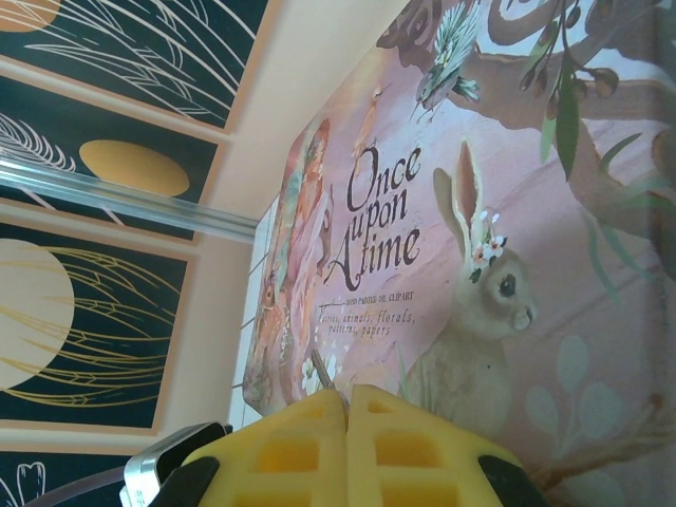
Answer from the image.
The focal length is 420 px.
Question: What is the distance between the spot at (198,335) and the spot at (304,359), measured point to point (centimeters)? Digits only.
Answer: 64.8

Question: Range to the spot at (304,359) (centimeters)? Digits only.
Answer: 18.3

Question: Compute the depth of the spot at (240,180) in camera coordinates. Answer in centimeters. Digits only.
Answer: 73.1

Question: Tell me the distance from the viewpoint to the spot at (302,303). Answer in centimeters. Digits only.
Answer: 20.0

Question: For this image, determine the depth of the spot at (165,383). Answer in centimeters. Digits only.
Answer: 72.5

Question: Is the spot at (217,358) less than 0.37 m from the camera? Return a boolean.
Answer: false

